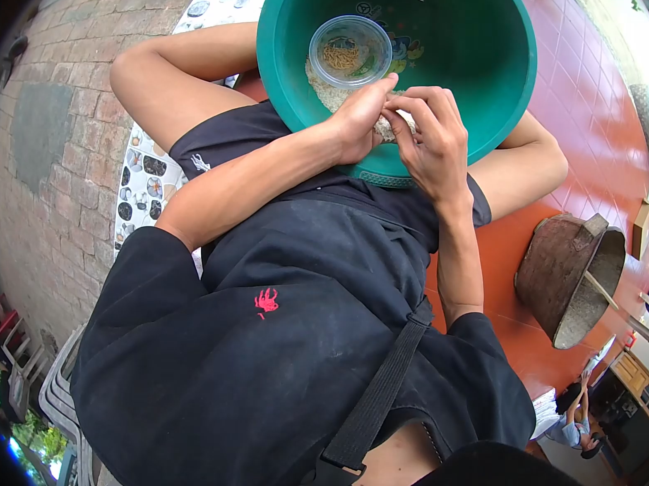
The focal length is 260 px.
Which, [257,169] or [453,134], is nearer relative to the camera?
[453,134]

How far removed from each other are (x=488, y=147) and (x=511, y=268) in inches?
16.59

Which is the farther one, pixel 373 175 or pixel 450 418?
pixel 373 175

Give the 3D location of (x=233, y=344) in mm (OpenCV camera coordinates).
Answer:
(-63, 69, 156)

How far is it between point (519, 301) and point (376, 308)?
585 millimetres

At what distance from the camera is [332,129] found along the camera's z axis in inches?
9.39

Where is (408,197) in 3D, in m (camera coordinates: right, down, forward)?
(0.115, -0.063, 0.335)

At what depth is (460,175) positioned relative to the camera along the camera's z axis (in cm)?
23.8

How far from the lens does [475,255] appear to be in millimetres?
318

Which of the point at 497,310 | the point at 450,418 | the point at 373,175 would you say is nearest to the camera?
the point at 450,418

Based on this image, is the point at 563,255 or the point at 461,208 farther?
the point at 563,255

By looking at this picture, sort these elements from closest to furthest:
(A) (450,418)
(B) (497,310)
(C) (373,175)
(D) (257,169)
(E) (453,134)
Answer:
(A) (450,418) → (E) (453,134) → (D) (257,169) → (C) (373,175) → (B) (497,310)

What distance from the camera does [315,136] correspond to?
0.241 metres

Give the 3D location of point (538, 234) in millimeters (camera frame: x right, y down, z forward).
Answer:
(552, -23, 486)

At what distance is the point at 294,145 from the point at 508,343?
957mm

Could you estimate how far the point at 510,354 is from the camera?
73.4 centimetres

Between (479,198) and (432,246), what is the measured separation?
0.369ft

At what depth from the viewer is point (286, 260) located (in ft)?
0.858

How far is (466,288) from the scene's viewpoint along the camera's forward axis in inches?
13.23

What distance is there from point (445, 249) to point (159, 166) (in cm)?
66.1

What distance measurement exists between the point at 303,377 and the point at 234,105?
0.339 m

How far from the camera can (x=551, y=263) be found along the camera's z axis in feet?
1.358

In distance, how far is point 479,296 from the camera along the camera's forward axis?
0.347 metres
